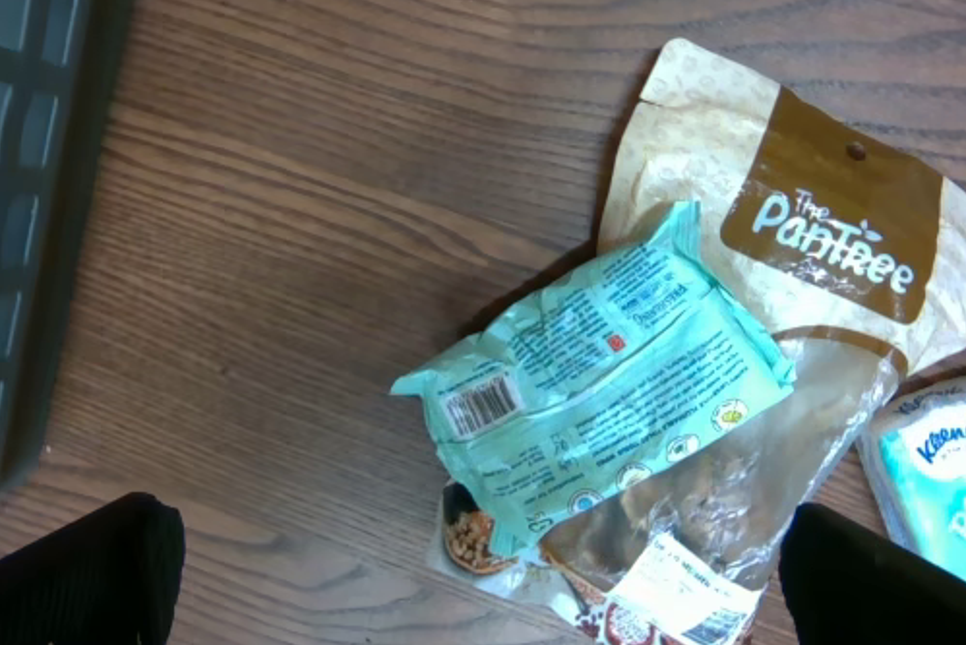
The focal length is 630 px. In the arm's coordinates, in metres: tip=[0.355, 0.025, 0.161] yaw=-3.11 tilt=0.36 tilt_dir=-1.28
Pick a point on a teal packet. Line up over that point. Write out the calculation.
Teal packet: pixel (624, 365)
Spot straight below the gripper: (506, 363)
Offset right in the image ≈ 0.040 m
Offset up in the image ≈ 0.002 m
Image right, in the arm's axes = (cos(yaw), sin(yaw)) = (cos(-3.11), sin(-3.11)) = (-1.000, -0.032)
Image up, in the arm's axes = (-sin(yaw), cos(yaw)) = (0.032, -1.000)
Move = offset right · image right + offset up · image up = 0.040 · (-1.000, -0.032) + 0.002 · (0.032, -1.000) = (-0.040, -0.003) m
Goal = tip + move = (0.355, 0.025) + (-0.040, -0.003) = (0.315, 0.022) m
Distance to move = √((-0.040)² + (-0.003)²) = 0.040 m
Lined up already (within 0.02 m)? 0.040 ≥ 0.02, so no
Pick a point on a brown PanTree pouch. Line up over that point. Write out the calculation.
Brown PanTree pouch: pixel (856, 250)
Spot straight below the gripper: (506, 363)
Offset right in the image ≈ 0.115 m
Offset up in the image ≈ 0.041 m
Image right, in the arm's axes = (cos(yaw), sin(yaw)) = (cos(-3.11), sin(-3.11)) = (-1.000, -0.032)
Image up, in the arm's axes = (-sin(yaw), cos(yaw)) = (0.032, -1.000)
Move = offset right · image right + offset up · image up = 0.115 · (-1.000, -0.032) + 0.041 · (0.032, -1.000) = (-0.114, -0.045) m
Goal = tip + move = (0.355, 0.025) + (-0.114, -0.045) = (0.241, -0.020) m
Distance to move = √((-0.114)² + (-0.045)²) = 0.123 m
Lined up already (within 0.02 m)? 0.123 ≥ 0.02, so no
